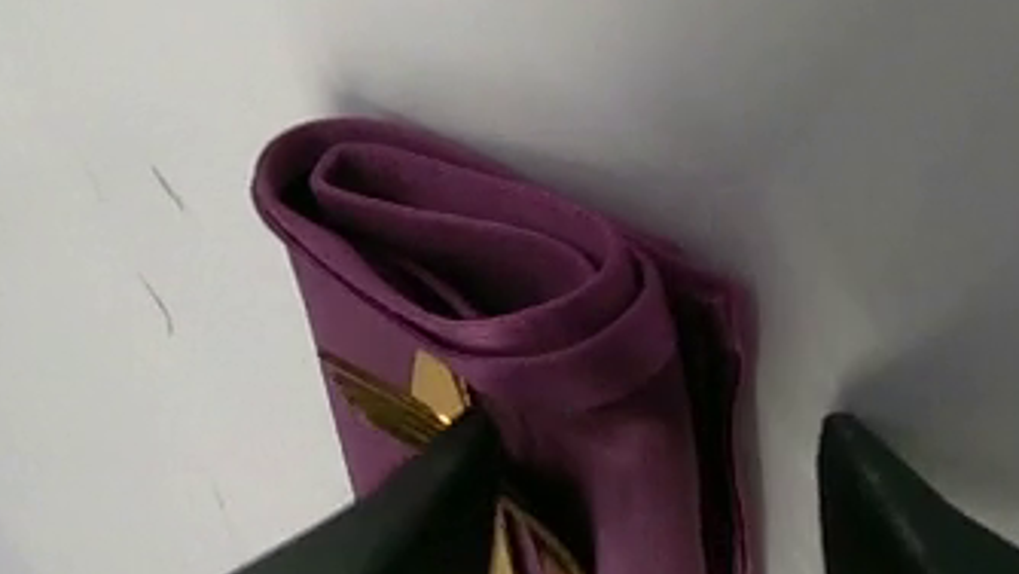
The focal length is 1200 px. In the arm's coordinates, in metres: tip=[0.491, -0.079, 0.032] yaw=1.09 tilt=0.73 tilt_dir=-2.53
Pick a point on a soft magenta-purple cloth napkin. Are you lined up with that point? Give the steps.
Soft magenta-purple cloth napkin: pixel (599, 346)
Spot straight below the gripper: (653, 426)
Offset right in the picture ≈ -0.002 m
Offset up in the picture ≈ 0.016 m
Picture right, in the arm's axes = (cos(yaw), sin(yaw)) = (cos(1.09), sin(1.09)) = (0.462, 0.887)
Picture up, in the arm's axes = (-sin(yaw), cos(yaw)) = (-0.887, 0.462)
Move = offset right × picture right + offset up × picture up = -0.002 × (0.462, 0.887) + 0.016 × (-0.887, 0.462) = (-0.015, 0.006) m
New position = tip + move = (0.491, -0.079) + (-0.015, 0.006) = (0.476, -0.073) m
Distance to move = √((-0.015)² + 0.006²) = 0.016 m
Lined up (within 0.02 m)? 0.016 < 0.02, so yes
